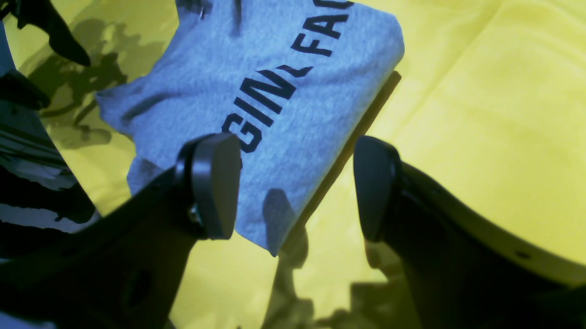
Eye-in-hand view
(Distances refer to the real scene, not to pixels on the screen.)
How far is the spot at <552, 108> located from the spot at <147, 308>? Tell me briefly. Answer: Approximately 29 centimetres.
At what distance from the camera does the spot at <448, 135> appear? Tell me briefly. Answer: About 21 centimetres.
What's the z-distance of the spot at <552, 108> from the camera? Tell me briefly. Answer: 19 centimetres, roughly.
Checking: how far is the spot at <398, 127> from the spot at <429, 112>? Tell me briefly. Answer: approx 3 centimetres
